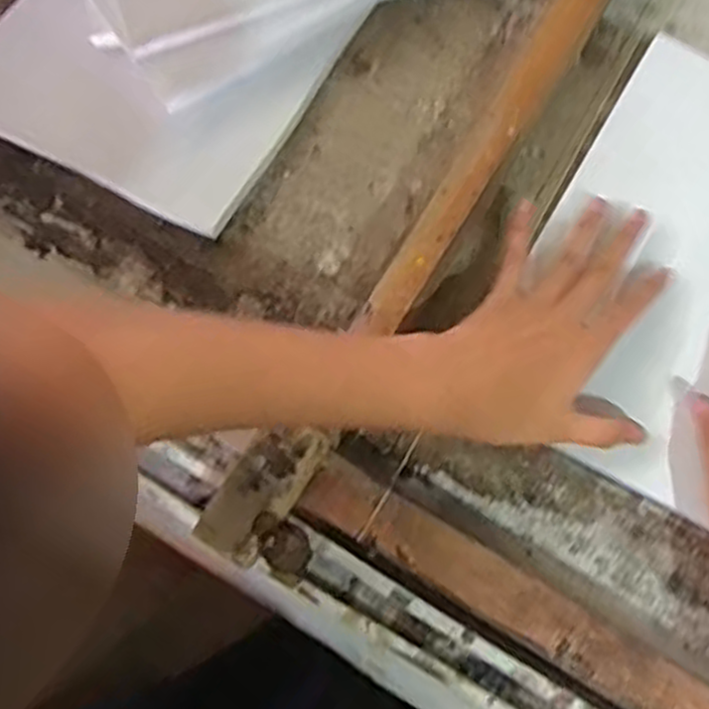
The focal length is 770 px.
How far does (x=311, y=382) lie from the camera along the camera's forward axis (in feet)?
1.125

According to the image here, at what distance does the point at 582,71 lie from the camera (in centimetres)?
47.9

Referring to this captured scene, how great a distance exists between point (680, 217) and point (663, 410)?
0.392 ft

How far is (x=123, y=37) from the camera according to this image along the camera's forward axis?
475 millimetres

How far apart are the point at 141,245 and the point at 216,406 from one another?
8.19 inches

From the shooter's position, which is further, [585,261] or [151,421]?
[585,261]

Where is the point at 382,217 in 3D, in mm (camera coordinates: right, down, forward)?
(19, -87, 484)

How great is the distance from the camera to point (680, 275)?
44.0cm

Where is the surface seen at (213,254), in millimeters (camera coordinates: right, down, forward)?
(-83, -64, 493)

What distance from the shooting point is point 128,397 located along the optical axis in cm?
31.6

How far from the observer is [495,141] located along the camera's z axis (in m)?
0.428

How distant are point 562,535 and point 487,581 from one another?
0.068 meters

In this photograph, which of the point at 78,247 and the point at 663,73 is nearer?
the point at 663,73

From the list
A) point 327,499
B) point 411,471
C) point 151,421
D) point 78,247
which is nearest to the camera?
point 151,421

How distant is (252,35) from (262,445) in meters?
0.242

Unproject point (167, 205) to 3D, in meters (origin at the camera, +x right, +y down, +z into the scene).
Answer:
(-0.109, -0.092, 0.480)

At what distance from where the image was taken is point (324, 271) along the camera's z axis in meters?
0.482

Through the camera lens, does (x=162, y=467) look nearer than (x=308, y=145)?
Yes

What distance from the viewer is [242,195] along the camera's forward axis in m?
0.482

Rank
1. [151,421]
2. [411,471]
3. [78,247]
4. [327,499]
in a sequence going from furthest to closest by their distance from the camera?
[78,247], [411,471], [327,499], [151,421]

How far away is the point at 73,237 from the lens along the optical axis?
0.507 meters

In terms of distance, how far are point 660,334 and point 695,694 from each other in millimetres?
179

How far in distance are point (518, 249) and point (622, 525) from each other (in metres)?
0.162
